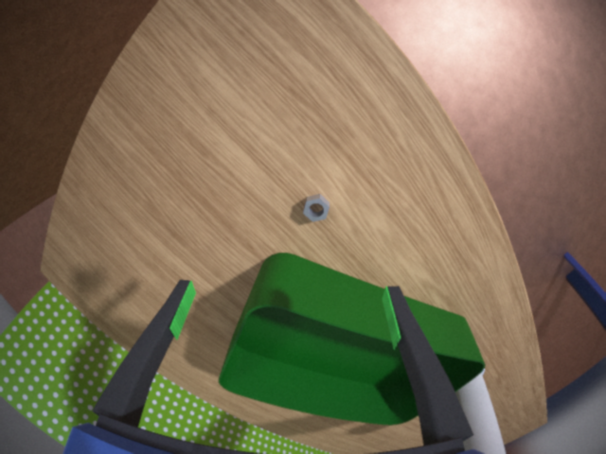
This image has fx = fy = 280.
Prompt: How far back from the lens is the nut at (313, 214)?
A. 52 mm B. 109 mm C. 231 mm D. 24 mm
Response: C

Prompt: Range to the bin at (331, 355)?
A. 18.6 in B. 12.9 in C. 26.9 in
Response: B

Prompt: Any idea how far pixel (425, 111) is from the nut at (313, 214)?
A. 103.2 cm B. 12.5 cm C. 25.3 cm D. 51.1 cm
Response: B

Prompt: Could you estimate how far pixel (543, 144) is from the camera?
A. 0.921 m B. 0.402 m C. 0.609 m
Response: A

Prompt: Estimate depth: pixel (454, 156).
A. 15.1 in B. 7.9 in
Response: B

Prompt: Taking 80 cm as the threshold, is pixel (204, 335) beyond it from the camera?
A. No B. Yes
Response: A

